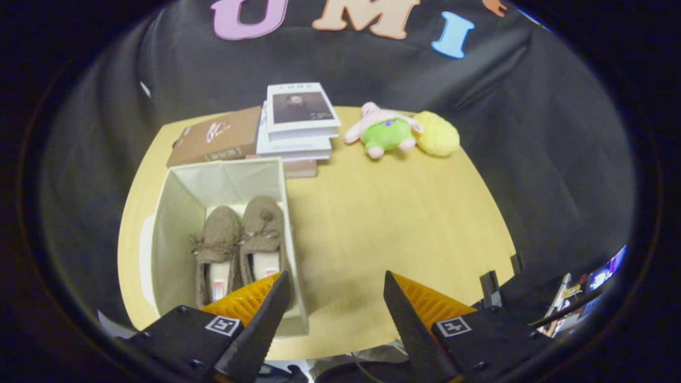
Q: Which is closer to the camera if you compare point column 300, row 162 and point column 240, row 258?
A: Point column 240, row 258.
Q: Let me know the depth of point column 370, row 205. Use cm.
A: 45.3 centimeters.
Q: What's the distance between point column 300, row 162 and point column 370, row 205 in cm?
A: 19.3 centimeters.
